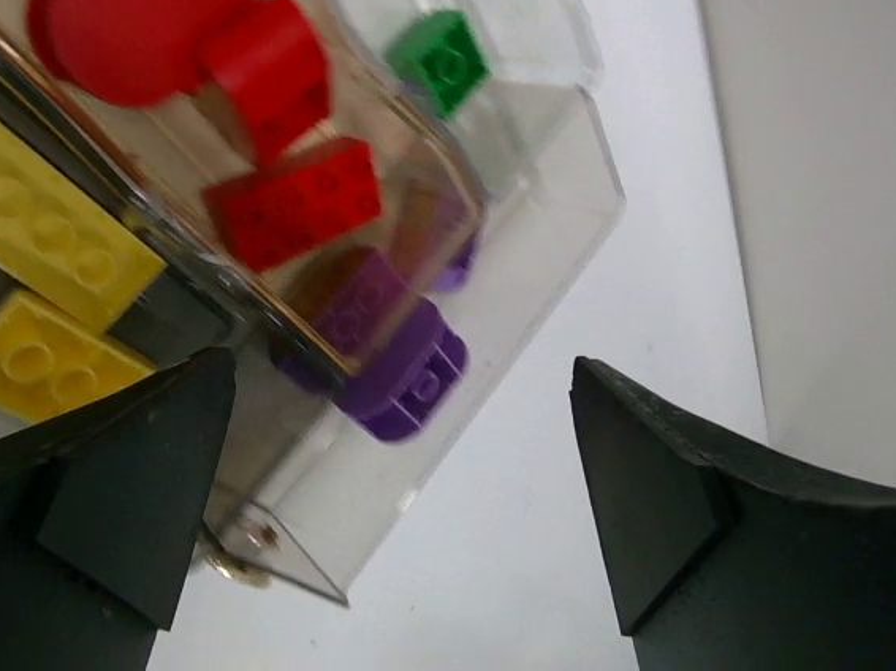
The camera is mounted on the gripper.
(1) If the photo were mistakenly rotated 180 degrees and then flipped left-to-right, which side of centre would the red lego seen at (268, 60) be on, left or right?
Solution: left
(2) Someone faces the lens and wants the red lego seen at (268, 60). Starting from the square green one-stud lego seen at (436, 57), which way should they reach, their left or right?
Solution: right
